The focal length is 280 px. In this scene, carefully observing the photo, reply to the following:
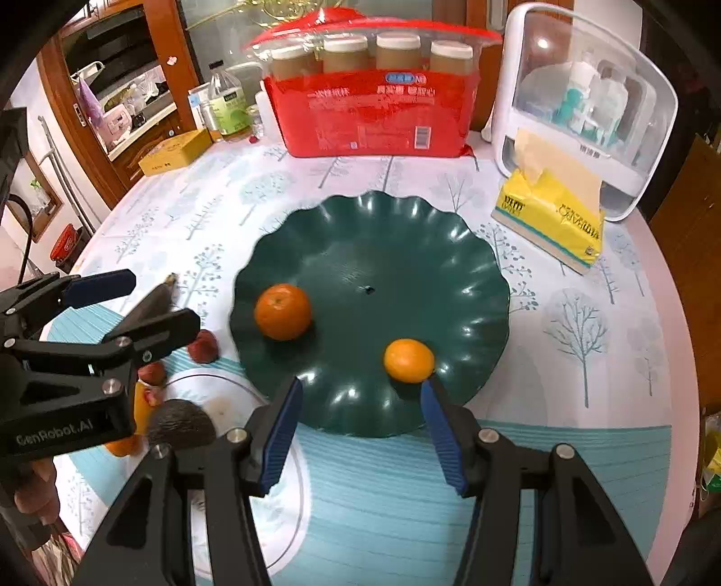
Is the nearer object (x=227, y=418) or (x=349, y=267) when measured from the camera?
(x=227, y=418)

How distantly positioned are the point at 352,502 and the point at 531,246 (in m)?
0.307

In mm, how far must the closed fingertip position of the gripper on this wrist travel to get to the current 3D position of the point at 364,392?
72

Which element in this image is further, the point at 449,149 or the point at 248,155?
the point at 248,155

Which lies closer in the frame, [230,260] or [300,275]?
[300,275]

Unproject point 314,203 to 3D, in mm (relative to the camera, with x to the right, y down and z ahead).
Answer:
(-58, -131, 317)

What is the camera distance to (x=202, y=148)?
0.455 meters

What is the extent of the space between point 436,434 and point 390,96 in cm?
36.1

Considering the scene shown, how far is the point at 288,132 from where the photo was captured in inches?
13.18

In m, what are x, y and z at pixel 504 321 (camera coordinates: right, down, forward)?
(0.112, 0.009, 0.197)

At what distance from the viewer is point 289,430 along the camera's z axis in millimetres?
95

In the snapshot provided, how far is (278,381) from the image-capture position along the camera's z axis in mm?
197

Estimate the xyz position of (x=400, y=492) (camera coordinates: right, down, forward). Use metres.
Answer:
(0.028, 0.130, 0.165)

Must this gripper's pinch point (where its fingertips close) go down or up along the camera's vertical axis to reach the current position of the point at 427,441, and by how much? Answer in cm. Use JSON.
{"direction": "down", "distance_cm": 6.0}

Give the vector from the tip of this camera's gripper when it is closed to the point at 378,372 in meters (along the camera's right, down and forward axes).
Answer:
(0.011, 0.010, 0.076)

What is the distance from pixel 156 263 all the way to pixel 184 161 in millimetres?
292

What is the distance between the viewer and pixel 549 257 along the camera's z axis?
25.6 cm

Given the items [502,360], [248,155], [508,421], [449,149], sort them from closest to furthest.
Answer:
[508,421] < [502,360] < [449,149] < [248,155]

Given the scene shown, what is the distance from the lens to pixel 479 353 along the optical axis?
0.190m

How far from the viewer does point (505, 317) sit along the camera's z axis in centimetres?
19.9

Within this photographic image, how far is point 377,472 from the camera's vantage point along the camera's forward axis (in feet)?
0.570

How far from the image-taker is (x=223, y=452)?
0.067 meters

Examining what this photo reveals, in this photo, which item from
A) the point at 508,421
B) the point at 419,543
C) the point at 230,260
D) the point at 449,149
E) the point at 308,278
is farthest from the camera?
the point at 449,149

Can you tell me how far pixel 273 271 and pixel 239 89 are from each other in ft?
1.466

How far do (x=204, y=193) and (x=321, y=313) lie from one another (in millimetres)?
322

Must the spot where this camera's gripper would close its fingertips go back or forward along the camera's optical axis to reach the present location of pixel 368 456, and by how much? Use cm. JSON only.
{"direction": "forward", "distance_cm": 5.1}

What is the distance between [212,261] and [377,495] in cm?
29.0
